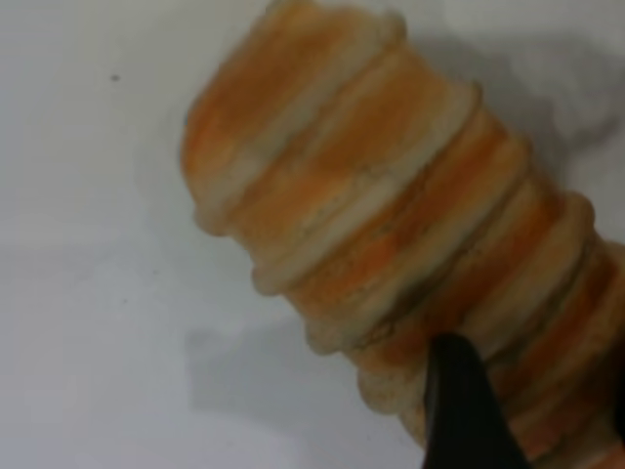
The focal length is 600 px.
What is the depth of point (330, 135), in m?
0.119
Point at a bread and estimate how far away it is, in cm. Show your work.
Position in the image: (385, 205)
Edges: (324, 353), (531, 154)
Size in pixels = √((531 − 324)² + (353 − 154)²) = 287 px
Physical size ≈ 5.9 cm
Distance = focal length × physical size ÷ size in pixels = 600 × 5.9 ÷ 287 = 12.3 cm
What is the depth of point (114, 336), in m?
0.173
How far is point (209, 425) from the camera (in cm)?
17.7
